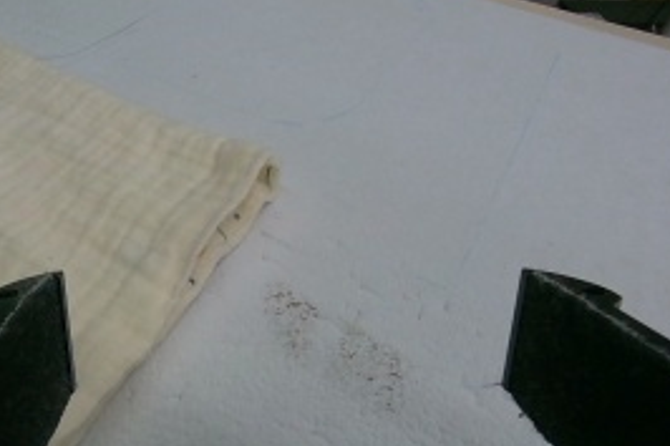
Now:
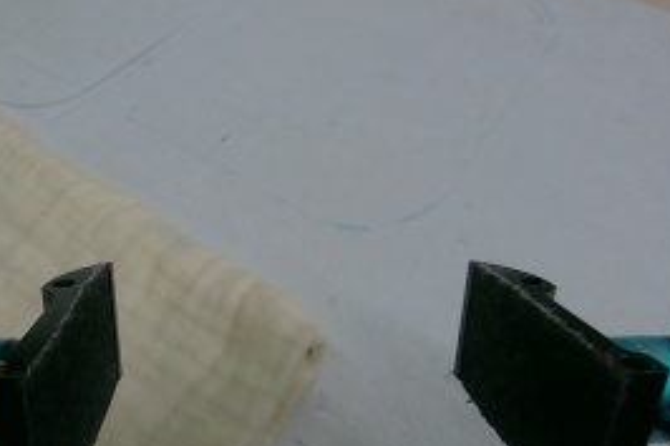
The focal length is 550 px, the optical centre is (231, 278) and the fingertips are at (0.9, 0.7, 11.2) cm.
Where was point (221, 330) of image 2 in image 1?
[208, 163]
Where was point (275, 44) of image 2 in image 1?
[227, 20]
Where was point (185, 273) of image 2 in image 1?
[179, 134]
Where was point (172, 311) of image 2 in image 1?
[172, 157]
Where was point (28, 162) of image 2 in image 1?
[55, 78]
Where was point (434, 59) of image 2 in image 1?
[345, 29]
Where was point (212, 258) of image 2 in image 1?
[197, 125]
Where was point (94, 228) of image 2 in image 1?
[110, 113]
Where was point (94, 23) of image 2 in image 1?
[86, 8]
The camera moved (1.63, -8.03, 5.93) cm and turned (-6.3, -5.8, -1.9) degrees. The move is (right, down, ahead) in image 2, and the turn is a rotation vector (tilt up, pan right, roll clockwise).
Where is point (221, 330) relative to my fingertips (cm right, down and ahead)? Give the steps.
Match in image 1: (208, 163)
Lens distortion: small
With the camera's turn undone = (208, 163) rotated by (6.3, 5.8, 1.9) degrees = (269, 98)
Shift in y = 98 − 330 = -232 px
Pixels from centre = 98 − 278 = -180 px
Depth = (focal length × move down − pixels from centre × move ahead) / shift = (550 × (-8.03) − (-180) × 5.93) / (-232) = (-4416.5 − (-1067.4)) / (-232) = -3349.1 / (-232) = 14.4 cm
Right of the camera = (x − centre x) × depth / focal length = (221 − 231) × 14.4 / 550 = -0.3 cm
Down from the camera = (y − centre y) × depth / focal length = (330 − 278) × 14.4 / 550 = 1.4 cm
From the fingertips = (right, down, depth) − fingertips = (-0.3, 1.4, 14.4) − (0.9, 0.7, 11.2) = (-1.2, 0.7, 3.2) cm
Would the fingertips close on that exact spot? no
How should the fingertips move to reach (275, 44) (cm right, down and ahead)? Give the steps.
Match in image 1: (227, 20)
Lens distortion: small
With the camera's turn undone = (227, 20) rotated by (6.3, 5.8, 1.9) degrees = (295, -59)
Shift in y = -59 − 44 = -103 px
Pixels from centre = -59 − 278 = -337 px
Depth = (focal length × move down − pixels from centre × move ahead) / shift = (550 × (-8.03) − (-337) × 5.93) / (-103) = (-4416.5 − (-1998.41)) / (-103) = -2418.09 / (-103) = 23.5 cm
Right of the camera = (x − centre x) × depth / focal length = (275 − 231) × 23.5 / 550 = 1.9 cm
Down from the camera = (y − centre y) × depth / focal length = (44 − 278) × 23.5 / 550 = -10.0 cm
From the fingertips = (right, down, depth) − fingertips = (1.9, -10.0, 23.5) − (0.9, 0.7, 11.2) = (1.0, -10.7, 12.3) cm
Would the fingertips close on that exact spot? no
